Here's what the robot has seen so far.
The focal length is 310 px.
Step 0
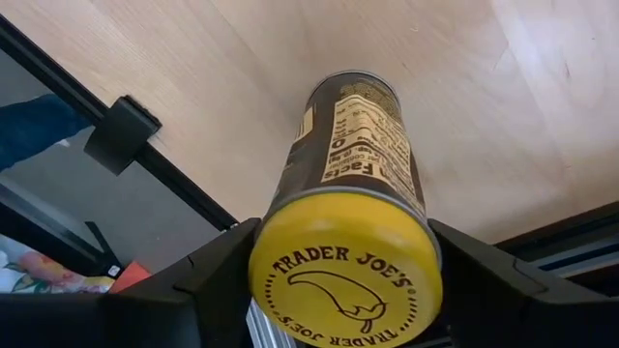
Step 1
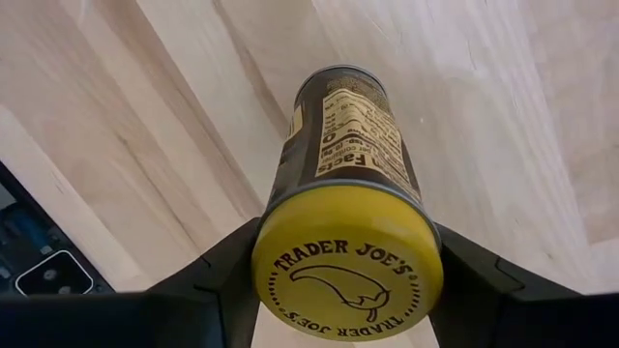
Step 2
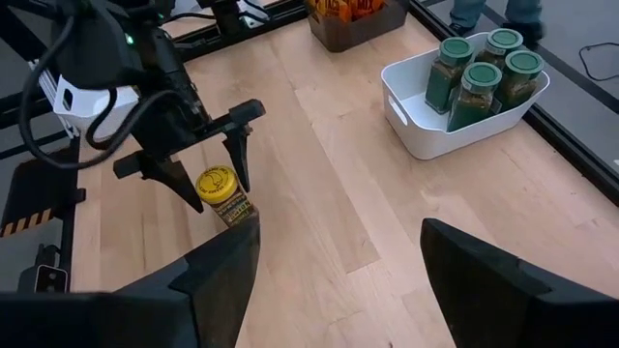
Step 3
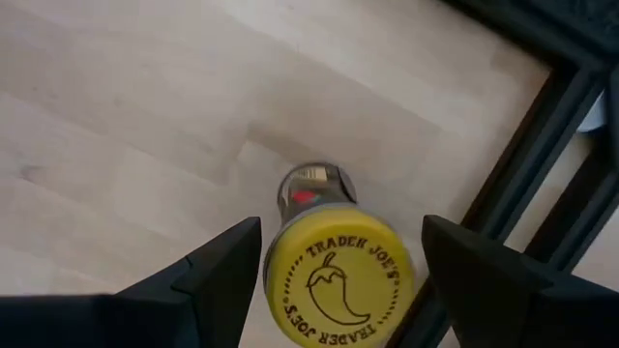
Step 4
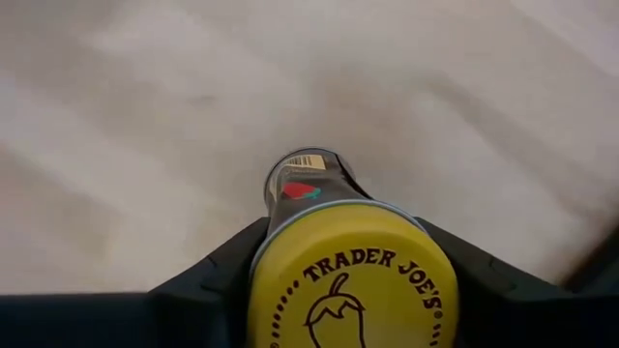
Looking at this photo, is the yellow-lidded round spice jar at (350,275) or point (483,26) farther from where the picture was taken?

point (483,26)

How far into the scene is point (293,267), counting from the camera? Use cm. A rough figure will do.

6

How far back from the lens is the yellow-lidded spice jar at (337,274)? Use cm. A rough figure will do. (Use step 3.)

10

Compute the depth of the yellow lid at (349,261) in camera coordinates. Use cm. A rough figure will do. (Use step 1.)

7

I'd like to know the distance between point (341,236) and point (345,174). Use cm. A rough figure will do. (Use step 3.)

11

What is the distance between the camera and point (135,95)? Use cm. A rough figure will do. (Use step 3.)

18

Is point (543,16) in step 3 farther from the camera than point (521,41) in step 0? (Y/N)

Y.

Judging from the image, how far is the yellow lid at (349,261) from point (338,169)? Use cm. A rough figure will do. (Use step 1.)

2

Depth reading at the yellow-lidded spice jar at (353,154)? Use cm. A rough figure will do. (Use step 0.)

9

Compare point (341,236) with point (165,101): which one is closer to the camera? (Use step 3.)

point (341,236)

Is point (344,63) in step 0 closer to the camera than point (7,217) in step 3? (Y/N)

Y.

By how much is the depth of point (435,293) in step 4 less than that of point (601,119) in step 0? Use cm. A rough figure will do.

8

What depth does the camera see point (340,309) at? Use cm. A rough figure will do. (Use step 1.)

8

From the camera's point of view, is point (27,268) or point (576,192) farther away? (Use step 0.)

point (27,268)

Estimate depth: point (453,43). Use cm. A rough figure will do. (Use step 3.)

19

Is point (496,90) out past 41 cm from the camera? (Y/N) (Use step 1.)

N.

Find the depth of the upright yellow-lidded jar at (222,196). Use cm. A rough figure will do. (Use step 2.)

36

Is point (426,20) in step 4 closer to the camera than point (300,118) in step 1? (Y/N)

N.

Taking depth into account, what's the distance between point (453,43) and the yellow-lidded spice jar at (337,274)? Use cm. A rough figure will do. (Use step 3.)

16

